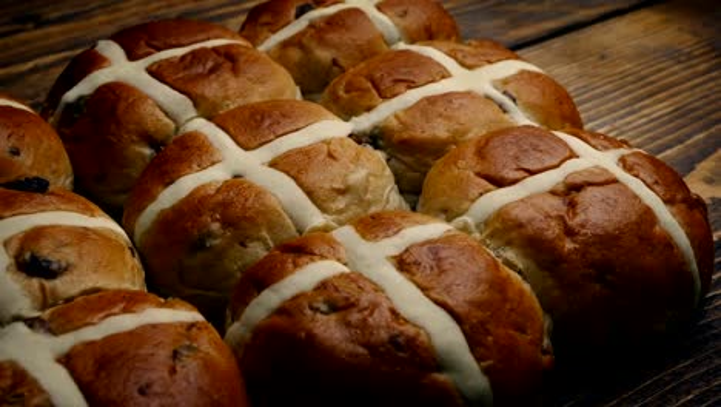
distance from camera to the dark spot on bread at pixel [40, 267]: 12.8 inches
the dark spot on bread at pixel [40, 267]–the white icing cross at pixel [250, 173] distance: 2.6 inches
viewer distance to the white icing cross at pixel [250, 173]: 14.2 inches
camera-to-point at [120, 156] distance: 15.2 inches
the point at [675, 216] camera distance: 14.2 inches
the point at [503, 281] observed depth: 13.0 inches
depth reading for the point at [575, 332]: 13.7 inches
distance from the point at [675, 216] to the point at [120, 156]: 6.5 inches
